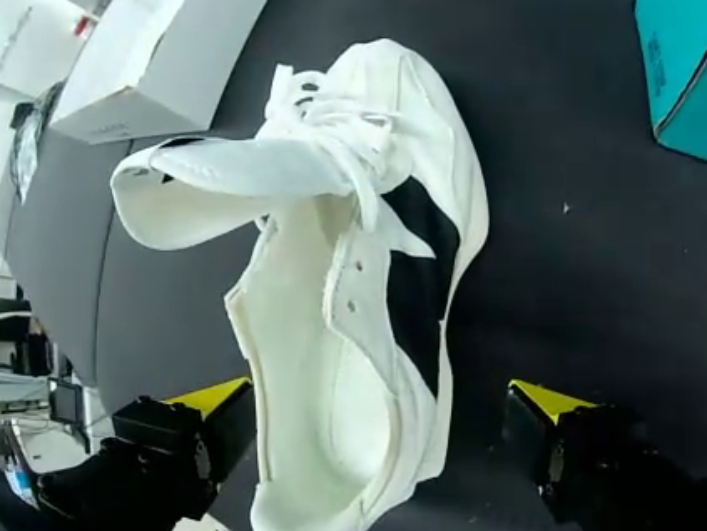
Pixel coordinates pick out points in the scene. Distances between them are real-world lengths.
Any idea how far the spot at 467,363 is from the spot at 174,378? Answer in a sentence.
distance from the spot at 467,363 to the spot at 174,378 is roughly 279 mm
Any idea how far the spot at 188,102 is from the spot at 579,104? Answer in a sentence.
distance from the spot at 188,102 to the spot at 579,104 is roughly 333 mm
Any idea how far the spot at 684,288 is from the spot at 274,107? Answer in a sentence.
distance from the spot at 684,288 to the spot at 274,107 is roughly 254 mm
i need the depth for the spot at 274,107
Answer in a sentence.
From the lens, the spot at 274,107 is about 153 mm away.
